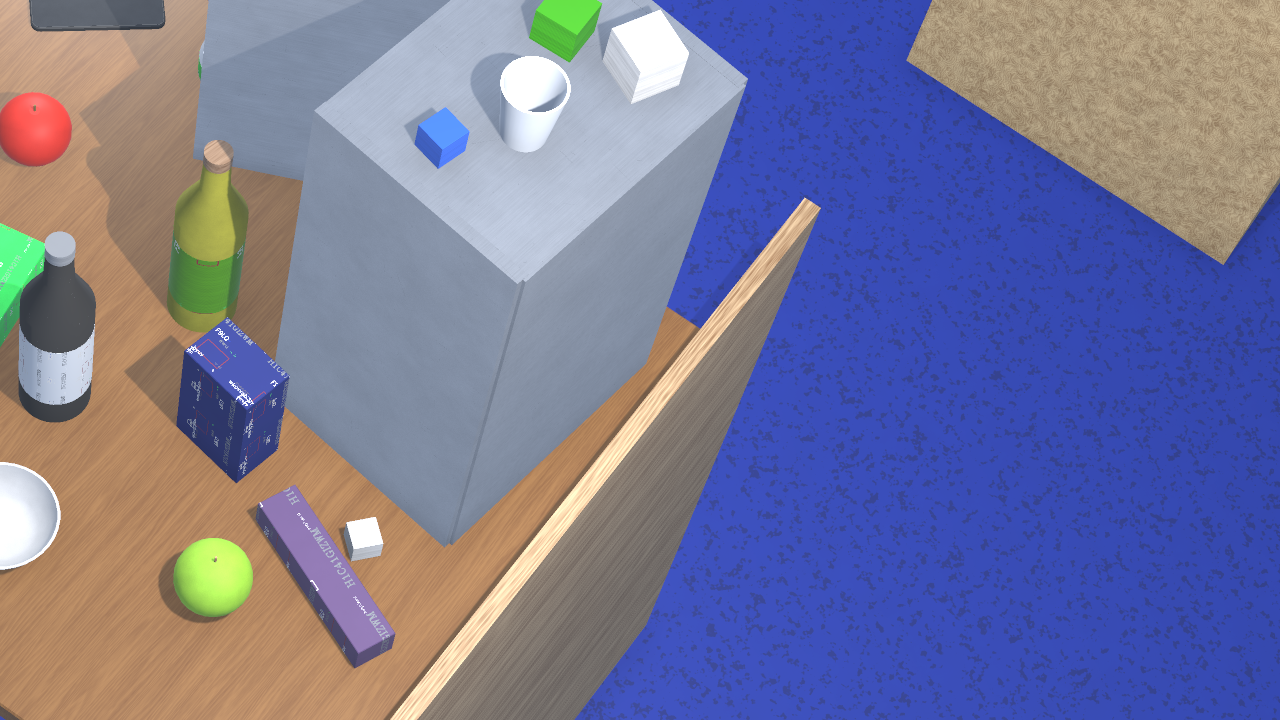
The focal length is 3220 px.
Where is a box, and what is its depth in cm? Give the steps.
Location: (325, 576)
Edges: (272, 496), (378, 655)
Span in the image = sqrt((378 - 272)^2 + (655 - 496)^2) = 191 px
Physical span ≈ 20.4 cm
Depth = focal length * physical span / span in the image = 3220 * 20.4 / 191 = 343.9 cm
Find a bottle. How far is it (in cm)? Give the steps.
Location: (208, 245)
Edges: (173, 232), (245, 239)
Span in the image = sqrt((245 - 173)^2 + (239 - 232)^2) = 72 px
Physical span ≈ 7.5 cm
Depth = focal length * physical span / span in the image = 3220 * 7.5 / 72 = 335.4 cm
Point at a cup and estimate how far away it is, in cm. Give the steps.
Location: (531, 101)
Edges: (534, 150), (536, 56)
Span in the image = sqrt((536 - 534)^2 + (150 - 56)^2) = 94 px
Physical span ≈ 8.8 cm
Depth = focal length * physical span / span in the image = 3220 * 8.8 / 94 = 301.4 cm
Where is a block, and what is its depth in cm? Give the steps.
Location: (645, 56)
Edges: (609, 71), (681, 42)
Span in the image = sqrt((681 - 609)^2 + (71 - 42)^2) = 78 px
Physical span ≈ 7.6 cm
Depth = focal length * physical span / span in the image = 3220 * 7.6 / 78 = 313.7 cm
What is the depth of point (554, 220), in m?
2.99
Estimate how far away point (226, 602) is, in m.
3.28
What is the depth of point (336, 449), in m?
3.44
